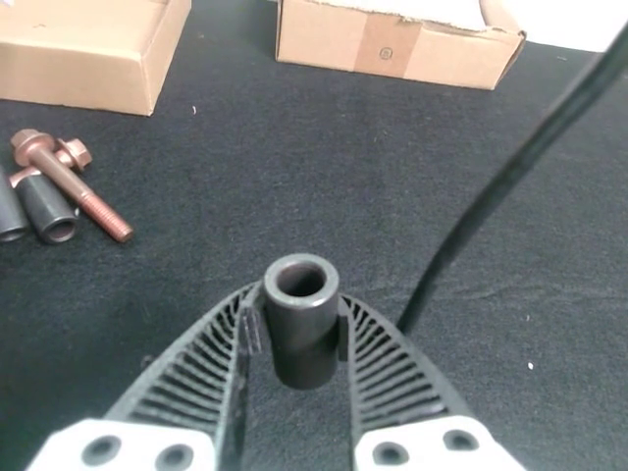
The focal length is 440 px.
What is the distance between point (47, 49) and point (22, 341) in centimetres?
15.5

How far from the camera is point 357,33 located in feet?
1.061

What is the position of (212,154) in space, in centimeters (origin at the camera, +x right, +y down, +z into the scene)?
(-6.8, -4.9, 26.8)

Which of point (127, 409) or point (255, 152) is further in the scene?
point (255, 152)

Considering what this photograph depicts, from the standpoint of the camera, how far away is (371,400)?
89mm

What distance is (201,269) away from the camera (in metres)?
0.219

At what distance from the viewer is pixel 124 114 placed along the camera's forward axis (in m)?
0.274

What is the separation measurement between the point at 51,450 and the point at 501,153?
31.6cm

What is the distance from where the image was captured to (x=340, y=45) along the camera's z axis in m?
0.330

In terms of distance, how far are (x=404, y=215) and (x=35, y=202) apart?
7.54 inches

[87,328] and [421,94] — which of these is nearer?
[87,328]

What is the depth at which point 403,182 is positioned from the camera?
28.3 centimetres

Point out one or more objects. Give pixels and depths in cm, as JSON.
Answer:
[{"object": "dark sleeve", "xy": [301, 339], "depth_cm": 11.8}]

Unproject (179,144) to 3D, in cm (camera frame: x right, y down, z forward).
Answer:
(-8.8, -5.5, 26.8)

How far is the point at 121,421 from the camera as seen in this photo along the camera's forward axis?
7.9 centimetres

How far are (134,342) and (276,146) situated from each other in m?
0.147

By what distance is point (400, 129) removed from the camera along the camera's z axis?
316 mm

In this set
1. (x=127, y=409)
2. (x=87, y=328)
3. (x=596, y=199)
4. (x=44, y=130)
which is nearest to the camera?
(x=127, y=409)
